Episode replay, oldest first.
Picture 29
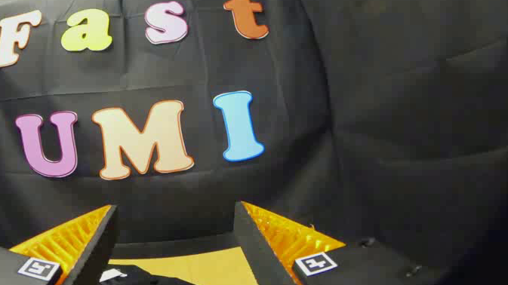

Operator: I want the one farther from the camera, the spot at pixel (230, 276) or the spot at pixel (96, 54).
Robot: the spot at pixel (96, 54)
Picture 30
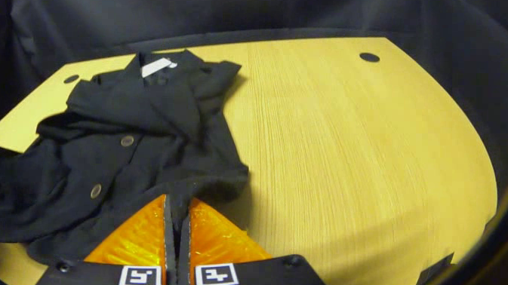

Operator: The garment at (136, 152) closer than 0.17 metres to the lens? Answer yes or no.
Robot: no
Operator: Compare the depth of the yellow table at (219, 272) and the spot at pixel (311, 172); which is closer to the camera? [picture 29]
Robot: the yellow table at (219, 272)
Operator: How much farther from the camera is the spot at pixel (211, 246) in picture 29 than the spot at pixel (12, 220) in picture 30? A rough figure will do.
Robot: 0.81 metres
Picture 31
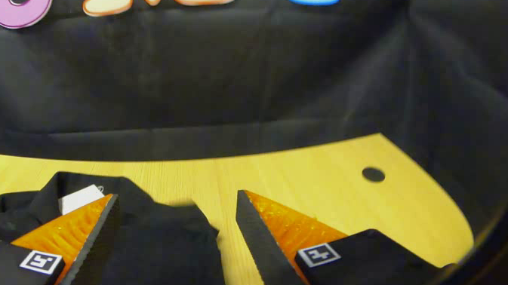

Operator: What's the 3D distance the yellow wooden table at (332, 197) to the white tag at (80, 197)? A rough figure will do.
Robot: roughly 0.44 metres
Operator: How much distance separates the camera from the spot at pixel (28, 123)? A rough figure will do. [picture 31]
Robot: roughly 0.50 metres
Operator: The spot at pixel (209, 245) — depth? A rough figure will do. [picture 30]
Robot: roughly 0.10 metres
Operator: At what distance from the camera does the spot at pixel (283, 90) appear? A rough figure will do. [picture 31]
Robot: roughly 0.69 metres
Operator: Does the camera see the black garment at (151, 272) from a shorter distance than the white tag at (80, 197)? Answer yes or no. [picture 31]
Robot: yes
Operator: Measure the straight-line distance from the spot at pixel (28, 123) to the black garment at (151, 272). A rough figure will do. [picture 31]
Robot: roughly 0.65 metres
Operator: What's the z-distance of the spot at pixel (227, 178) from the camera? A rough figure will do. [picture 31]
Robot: roughly 0.46 metres
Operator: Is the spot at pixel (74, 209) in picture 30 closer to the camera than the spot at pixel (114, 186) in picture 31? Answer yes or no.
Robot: yes
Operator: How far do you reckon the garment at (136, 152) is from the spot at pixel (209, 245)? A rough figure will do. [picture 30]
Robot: roughly 0.28 metres
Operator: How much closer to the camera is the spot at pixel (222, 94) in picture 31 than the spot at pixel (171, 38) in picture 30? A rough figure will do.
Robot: 0.19 metres
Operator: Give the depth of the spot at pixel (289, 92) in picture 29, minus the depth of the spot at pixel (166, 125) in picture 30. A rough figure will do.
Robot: 0.75 metres
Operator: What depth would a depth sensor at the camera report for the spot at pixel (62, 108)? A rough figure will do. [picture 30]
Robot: roughly 0.45 metres
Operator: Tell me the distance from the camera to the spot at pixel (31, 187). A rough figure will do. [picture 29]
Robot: roughly 0.69 metres
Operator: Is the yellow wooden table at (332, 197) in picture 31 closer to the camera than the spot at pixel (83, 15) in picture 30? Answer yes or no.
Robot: yes
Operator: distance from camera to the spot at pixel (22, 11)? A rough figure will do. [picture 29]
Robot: roughly 0.65 metres
